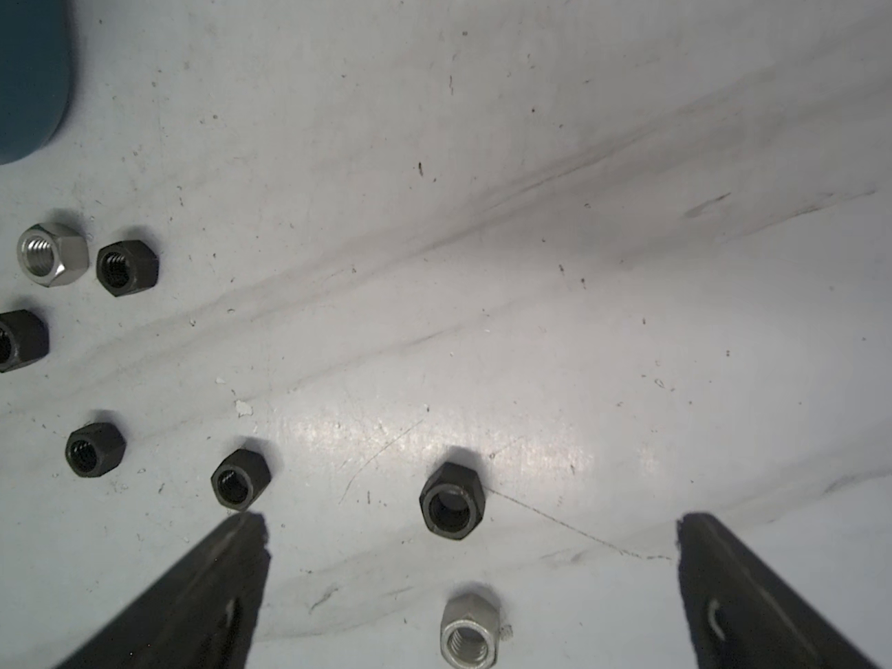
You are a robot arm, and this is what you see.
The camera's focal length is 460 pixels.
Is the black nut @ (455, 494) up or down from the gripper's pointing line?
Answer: down
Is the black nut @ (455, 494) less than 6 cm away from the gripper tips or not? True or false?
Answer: false
